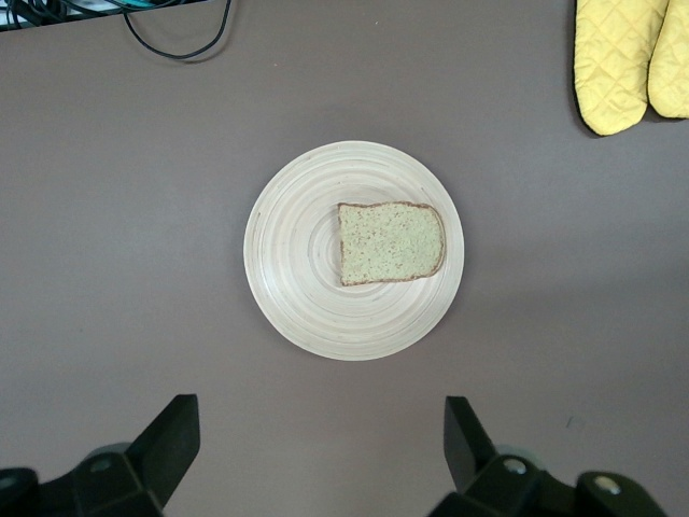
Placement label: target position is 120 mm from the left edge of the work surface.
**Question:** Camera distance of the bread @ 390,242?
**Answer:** approximately 57.5 centimeters

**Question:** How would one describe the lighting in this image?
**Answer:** Even, diffuse and slightly dim.

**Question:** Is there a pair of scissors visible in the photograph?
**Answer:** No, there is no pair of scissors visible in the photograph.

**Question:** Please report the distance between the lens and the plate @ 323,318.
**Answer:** approximately 59.6 centimeters

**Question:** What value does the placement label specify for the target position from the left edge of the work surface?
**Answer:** 120 mm

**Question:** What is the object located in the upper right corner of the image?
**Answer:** It is a yellow quilted fabric item that resembles an oven mitt.

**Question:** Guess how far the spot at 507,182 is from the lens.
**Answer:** approximately 60.2 centimeters

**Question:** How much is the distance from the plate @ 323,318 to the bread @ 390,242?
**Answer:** approximately 14.3 centimeters

